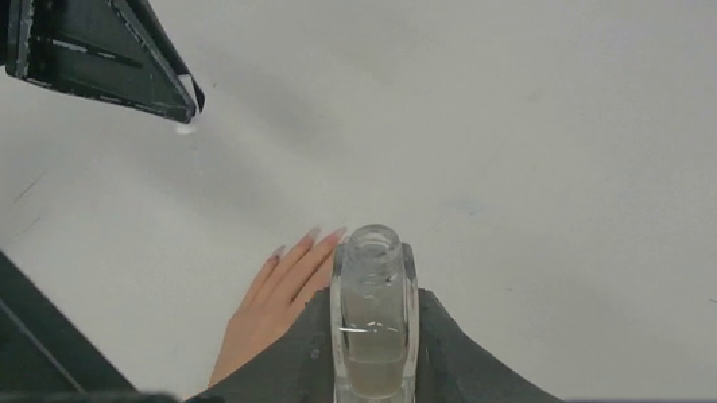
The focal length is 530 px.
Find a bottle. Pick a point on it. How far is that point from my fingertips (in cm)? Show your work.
Where the fingertips would meet: pixel (376, 302), depth: about 14.9 cm
Bottle: pixel (375, 290), depth: about 11.7 cm
Forward = object depth - fingertip depth = 11.7 - 14.9 = -3.2 cm
Right of the fingertips: about 0.0 cm
Down from the fingertips: about -0.6 cm
Total distance = sqrt(forward^2 + right^2 + down^2) = sqrt((-3.2)^2 + 0.0^2 + (-0.6)^2) = 3.3 cm
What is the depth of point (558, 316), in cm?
42.5
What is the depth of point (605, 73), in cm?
50.8
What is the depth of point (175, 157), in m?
0.55
